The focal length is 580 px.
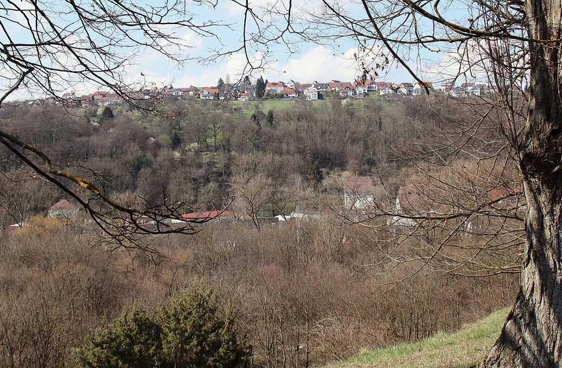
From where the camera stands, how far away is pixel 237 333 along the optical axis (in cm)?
2364

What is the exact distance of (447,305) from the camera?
84.7 feet

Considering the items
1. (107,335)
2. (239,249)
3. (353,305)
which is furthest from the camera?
(239,249)

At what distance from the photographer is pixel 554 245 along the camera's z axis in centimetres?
506

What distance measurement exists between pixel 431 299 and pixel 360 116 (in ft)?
71.0

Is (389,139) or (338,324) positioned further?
(338,324)

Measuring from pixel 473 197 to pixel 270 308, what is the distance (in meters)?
20.1

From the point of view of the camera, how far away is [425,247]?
10.3 metres

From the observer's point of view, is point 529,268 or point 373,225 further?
point 373,225

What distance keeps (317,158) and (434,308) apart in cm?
2679

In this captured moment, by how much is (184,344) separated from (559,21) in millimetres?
16726

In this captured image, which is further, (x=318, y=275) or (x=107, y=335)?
(x=318, y=275)

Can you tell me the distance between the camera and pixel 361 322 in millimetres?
26410

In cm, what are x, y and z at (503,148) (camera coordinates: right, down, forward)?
(238, -39, 636)

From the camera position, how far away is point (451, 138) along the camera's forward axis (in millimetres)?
8756

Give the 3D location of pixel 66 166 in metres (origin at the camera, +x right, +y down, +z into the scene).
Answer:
(-1.72, -0.14, 4.61)

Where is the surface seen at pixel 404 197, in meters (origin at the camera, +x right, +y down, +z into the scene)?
(2.43, 0.24, 11.68)

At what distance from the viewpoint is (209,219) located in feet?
14.0

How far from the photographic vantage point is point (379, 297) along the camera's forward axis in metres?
26.2

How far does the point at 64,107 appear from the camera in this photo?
14.7ft

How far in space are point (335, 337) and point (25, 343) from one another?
40.8 ft

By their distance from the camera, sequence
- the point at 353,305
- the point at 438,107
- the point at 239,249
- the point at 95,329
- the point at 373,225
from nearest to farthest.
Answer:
1. the point at 438,107
2. the point at 373,225
3. the point at 95,329
4. the point at 353,305
5. the point at 239,249

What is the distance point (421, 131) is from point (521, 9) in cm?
569
